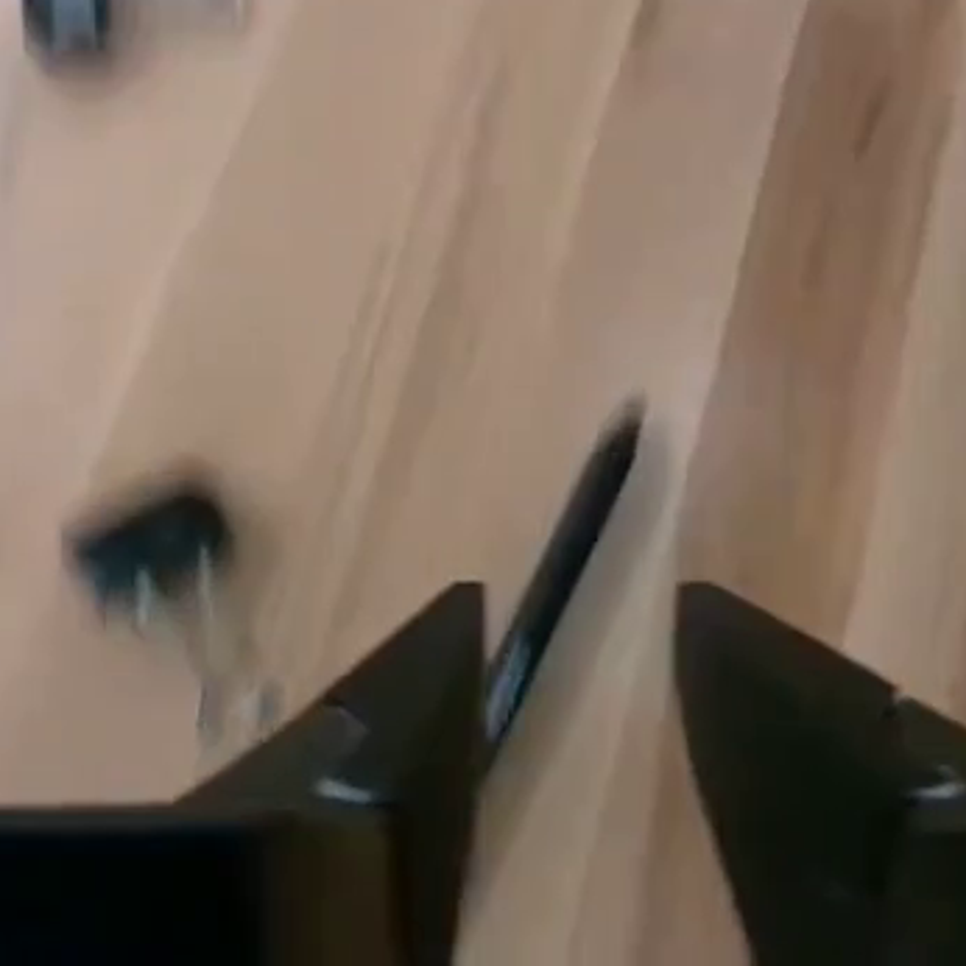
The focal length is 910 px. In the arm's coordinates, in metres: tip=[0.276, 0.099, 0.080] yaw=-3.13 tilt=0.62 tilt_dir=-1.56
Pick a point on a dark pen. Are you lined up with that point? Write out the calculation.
Dark pen: at (556, 559)
Where the gripper would land if lowered vertically: (562, 673)
Error right in the image: about -0.002 m
Error up in the image: about 0.025 m
Image right, in the arm's axes = (cos(yaw), sin(yaw)) = (cos(-3.13), sin(-3.13)) = (-1.000, -0.012)
Image up, in the arm's axes = (-sin(yaw), cos(yaw)) = (0.012, -1.000)
Move = error right * image right + error up * image up = -0.002 * (-1.000, -0.012) + 0.025 * (0.012, -1.000) = (0.002, -0.025) m
Target = tip + move = (0.276, 0.099) + (0.002, -0.025) = (0.278, 0.074) m
Distance to move = sqrt(0.002^2 + (-0.025)^2) = 0.025 m
Lined up (within 0.02 m)? 0.025 >= 0.02, so no
